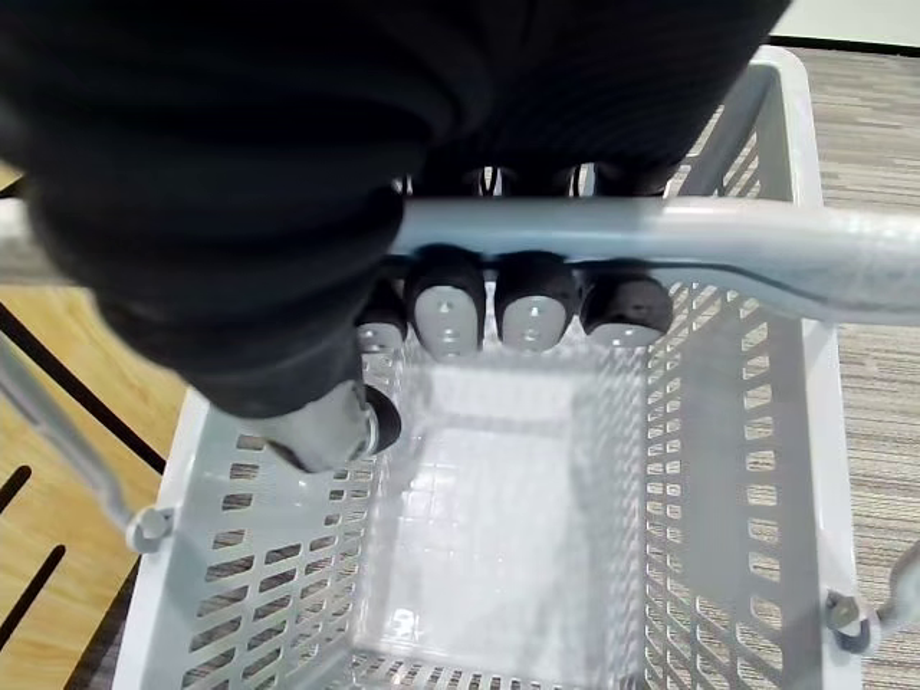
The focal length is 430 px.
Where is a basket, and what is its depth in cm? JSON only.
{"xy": [585, 516], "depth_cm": 32.7}
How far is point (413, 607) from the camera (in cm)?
32.5
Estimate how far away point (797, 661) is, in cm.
13.2
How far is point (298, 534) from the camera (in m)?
0.243
